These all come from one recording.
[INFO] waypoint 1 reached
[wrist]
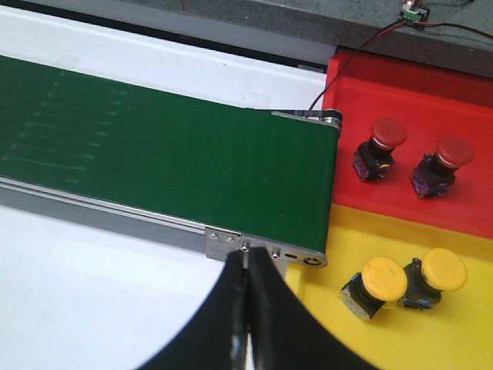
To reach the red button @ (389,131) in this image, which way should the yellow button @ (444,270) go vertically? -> Up.
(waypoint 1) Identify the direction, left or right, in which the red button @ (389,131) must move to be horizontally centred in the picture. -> Left.
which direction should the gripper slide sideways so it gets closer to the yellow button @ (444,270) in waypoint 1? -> Right.
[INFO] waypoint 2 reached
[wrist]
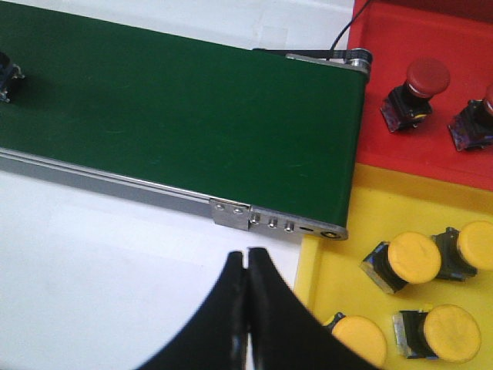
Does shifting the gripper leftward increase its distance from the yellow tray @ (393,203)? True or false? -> True.
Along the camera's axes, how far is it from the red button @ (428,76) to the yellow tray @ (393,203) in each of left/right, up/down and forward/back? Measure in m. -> Left 0.017 meters; down 0.115 meters; forward 0.035 meters.
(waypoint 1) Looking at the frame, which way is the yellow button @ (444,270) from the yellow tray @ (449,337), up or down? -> Up.
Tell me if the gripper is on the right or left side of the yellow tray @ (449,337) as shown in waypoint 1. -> Left.
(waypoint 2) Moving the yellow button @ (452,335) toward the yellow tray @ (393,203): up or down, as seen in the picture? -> Up.
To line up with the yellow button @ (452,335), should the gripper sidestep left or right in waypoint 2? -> Right.
